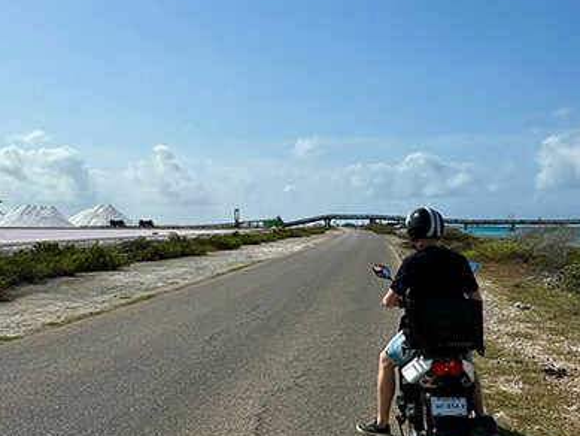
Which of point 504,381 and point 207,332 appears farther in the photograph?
point 207,332

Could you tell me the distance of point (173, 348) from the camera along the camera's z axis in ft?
31.2

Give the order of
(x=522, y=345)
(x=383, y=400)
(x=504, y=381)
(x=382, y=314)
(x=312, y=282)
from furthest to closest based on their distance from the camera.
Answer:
(x=312, y=282) → (x=382, y=314) → (x=522, y=345) → (x=504, y=381) → (x=383, y=400)

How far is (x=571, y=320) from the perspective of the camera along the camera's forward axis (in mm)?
12319

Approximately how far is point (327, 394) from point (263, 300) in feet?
27.1

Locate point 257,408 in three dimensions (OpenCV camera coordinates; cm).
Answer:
(-32, 211, 651)

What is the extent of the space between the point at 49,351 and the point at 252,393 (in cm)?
395

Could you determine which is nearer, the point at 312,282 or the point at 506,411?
the point at 506,411

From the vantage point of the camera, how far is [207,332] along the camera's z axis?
10.9 meters

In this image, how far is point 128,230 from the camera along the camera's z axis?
77.3 meters

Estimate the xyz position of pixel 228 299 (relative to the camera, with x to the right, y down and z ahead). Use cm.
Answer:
(-150, 216, 1550)

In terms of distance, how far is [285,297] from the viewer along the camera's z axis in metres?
15.6

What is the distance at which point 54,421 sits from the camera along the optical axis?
6130mm

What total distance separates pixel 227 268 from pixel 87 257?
602 cm

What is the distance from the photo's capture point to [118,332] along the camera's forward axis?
1096cm

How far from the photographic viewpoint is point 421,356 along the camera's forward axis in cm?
492

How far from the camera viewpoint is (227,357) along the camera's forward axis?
8.91 metres

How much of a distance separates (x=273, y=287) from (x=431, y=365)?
44.8 feet

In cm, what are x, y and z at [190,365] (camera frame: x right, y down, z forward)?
(-136, 210, 845)

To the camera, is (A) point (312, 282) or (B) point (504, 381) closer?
(B) point (504, 381)

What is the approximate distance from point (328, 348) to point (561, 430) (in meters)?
4.13

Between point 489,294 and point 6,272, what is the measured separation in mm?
15180

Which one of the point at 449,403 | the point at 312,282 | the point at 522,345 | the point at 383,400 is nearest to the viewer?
the point at 449,403
